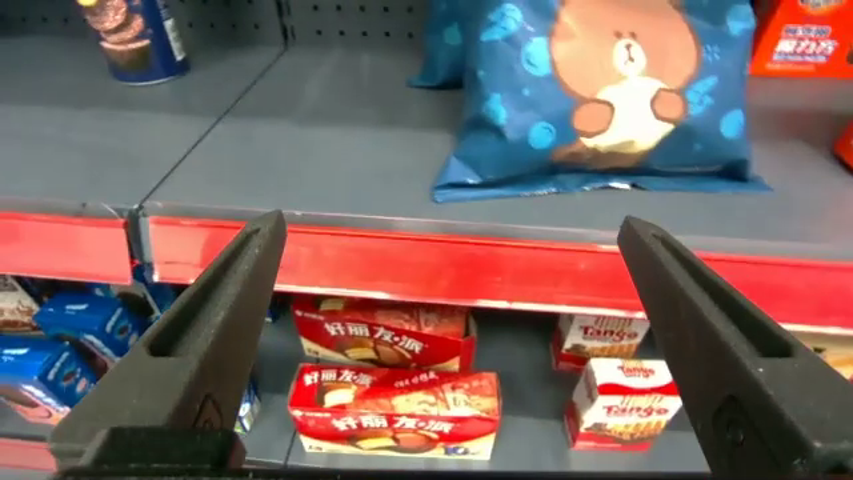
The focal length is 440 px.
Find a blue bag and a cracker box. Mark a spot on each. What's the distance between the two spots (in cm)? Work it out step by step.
Blue bag: pixel (605, 79), depth ≈ 24.0 cm
Cracker box: pixel (395, 412), depth ≈ 49.5 cm
Difference across the image ≈ 31.5 cm
Depth difference = 49.5 - 24.0 = 25.5 cm
Distance = sqrt(difference across the image^2 + depth difference^2) = sqrt(31.5^2 + 25.5^2) = 40.5 cm
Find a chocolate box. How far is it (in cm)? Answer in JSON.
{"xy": [627, 400], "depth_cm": 49.6}
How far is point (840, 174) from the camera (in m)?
0.299
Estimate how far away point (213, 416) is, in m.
0.079
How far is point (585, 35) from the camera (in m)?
0.236
